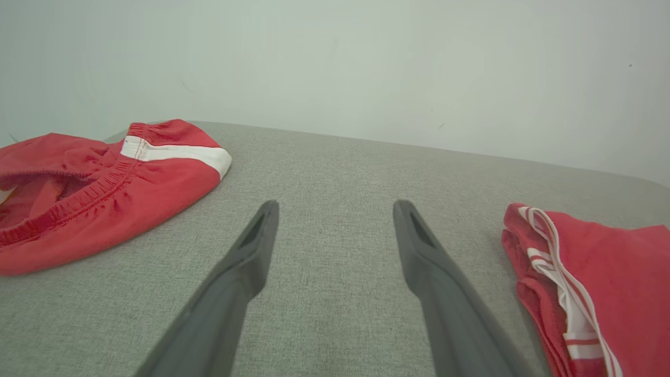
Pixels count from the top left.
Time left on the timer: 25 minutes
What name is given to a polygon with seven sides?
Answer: Heptagon
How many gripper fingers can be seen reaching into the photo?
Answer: Two
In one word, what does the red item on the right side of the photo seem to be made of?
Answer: Fabric
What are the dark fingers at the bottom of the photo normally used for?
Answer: Gripping objects
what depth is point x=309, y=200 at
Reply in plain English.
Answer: The range from the camera to point x=309, y=200 is 11.7 inches.
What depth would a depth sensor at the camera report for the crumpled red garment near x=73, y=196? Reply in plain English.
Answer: The camera sees the crumpled red garment near x=73, y=196 at a depth of 9.4 inches.
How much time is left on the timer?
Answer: 25 minutes
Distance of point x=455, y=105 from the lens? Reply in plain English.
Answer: From the lens, point x=455, y=105 is about 25.2 inches away.
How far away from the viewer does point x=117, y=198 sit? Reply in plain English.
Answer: In this image, the depth of point x=117, y=198 is roughly 10.0 inches.
